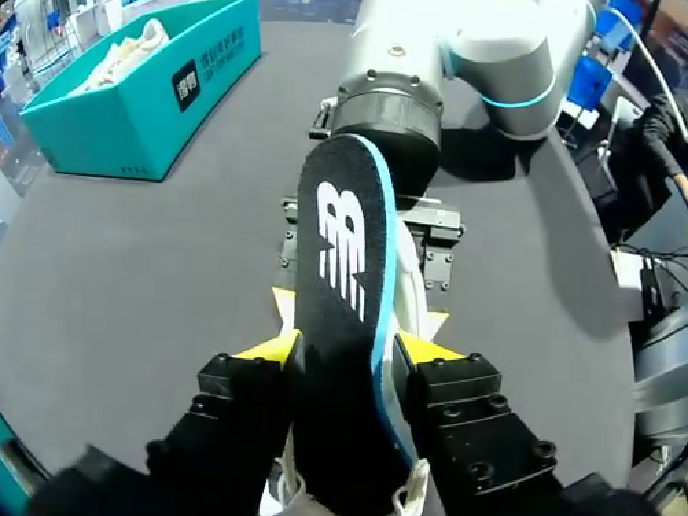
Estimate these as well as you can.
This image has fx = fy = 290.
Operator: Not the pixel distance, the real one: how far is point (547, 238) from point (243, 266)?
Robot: about 34.0 centimetres
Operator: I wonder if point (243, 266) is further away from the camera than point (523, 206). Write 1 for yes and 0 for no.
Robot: 0
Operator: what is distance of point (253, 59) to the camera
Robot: about 44.2 centimetres
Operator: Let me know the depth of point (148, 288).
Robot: about 23.8 centimetres
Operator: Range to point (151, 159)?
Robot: about 27.0 centimetres
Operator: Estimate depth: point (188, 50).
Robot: about 25.5 centimetres
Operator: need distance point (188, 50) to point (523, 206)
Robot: about 47.0 centimetres
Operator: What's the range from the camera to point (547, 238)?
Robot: about 28.9 centimetres
